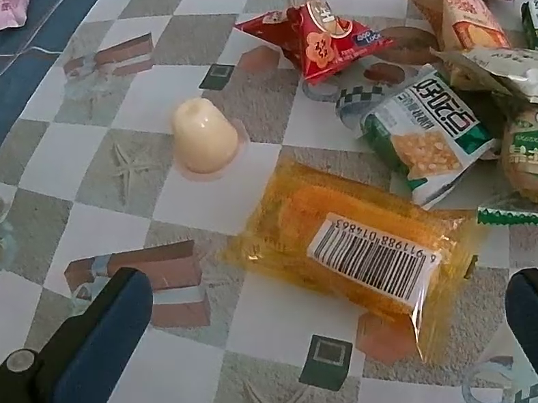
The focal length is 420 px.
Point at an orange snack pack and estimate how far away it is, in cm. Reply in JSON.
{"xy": [356, 243], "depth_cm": 16.9}
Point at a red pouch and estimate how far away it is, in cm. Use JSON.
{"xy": [321, 41], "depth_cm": 23.8}
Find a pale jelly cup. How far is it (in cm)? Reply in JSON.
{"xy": [205, 137], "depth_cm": 22.9}
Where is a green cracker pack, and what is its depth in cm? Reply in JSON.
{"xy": [424, 137], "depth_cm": 21.4}
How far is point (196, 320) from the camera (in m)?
0.20
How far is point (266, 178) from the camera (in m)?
0.24
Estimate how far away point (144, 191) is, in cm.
24.3
